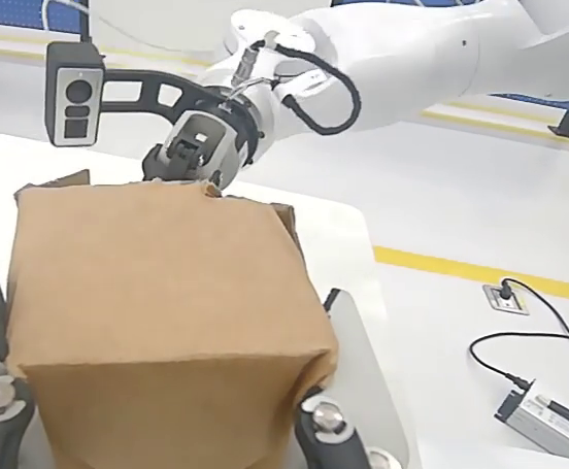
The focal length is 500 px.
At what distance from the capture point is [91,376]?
3.73 inches

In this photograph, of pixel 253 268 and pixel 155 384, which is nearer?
pixel 155 384

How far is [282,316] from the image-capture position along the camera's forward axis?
0.111 m

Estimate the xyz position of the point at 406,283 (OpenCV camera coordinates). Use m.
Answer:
(0.394, 0.166, 1.732)

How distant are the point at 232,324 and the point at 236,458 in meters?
0.038

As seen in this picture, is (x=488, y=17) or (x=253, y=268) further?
(x=488, y=17)

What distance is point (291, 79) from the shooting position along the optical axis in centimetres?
38.5

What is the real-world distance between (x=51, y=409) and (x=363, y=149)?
8.530ft

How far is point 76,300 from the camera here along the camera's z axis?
103 millimetres

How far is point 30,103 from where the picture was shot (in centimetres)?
234.7

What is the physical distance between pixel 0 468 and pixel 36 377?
2.3cm

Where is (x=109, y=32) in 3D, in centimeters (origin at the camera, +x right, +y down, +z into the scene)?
(-106.6, -126.0, 303.9)

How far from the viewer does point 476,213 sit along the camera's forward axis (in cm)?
226.0

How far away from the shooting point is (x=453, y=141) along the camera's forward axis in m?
2.909

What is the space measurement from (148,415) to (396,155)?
8.629 feet

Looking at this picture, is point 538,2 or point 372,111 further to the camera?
point 538,2

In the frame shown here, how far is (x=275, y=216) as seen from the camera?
0.136 m
